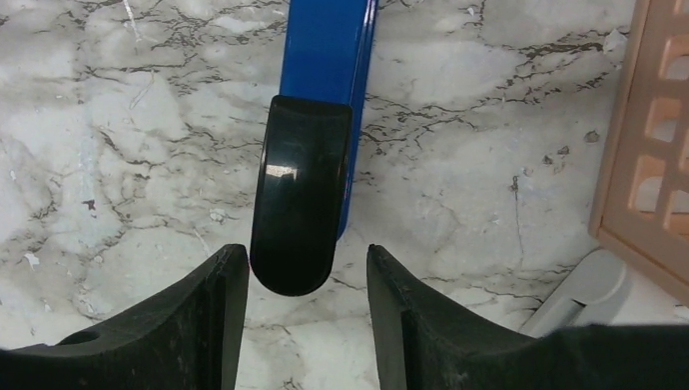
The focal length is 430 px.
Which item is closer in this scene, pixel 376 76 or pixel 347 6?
pixel 347 6

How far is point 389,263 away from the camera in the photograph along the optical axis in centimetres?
12.1

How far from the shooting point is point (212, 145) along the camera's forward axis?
0.19 metres

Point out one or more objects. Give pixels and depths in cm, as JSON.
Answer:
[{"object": "counter", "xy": [45, 107], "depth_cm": 18.5}, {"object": "stapler", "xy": [332, 27], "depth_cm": 13.2}]

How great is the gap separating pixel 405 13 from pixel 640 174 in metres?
0.11

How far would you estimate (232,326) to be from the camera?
0.12m

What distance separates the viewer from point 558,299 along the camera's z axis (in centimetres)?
20.0

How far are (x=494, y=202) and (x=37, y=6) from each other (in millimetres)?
211

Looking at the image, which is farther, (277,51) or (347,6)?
(277,51)

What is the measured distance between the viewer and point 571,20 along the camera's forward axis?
0.17 m

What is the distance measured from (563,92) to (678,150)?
4.7 cm

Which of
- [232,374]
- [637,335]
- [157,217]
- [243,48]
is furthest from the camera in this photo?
[157,217]

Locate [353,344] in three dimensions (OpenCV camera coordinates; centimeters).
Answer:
(0.5, 7.5, 21.7)

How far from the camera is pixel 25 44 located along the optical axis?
17.7 cm

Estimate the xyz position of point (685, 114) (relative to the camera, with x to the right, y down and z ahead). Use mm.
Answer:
(110, -26, 145)

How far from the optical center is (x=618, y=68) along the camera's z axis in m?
0.18

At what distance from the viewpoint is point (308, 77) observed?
0.444 feet

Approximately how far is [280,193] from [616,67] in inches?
5.65
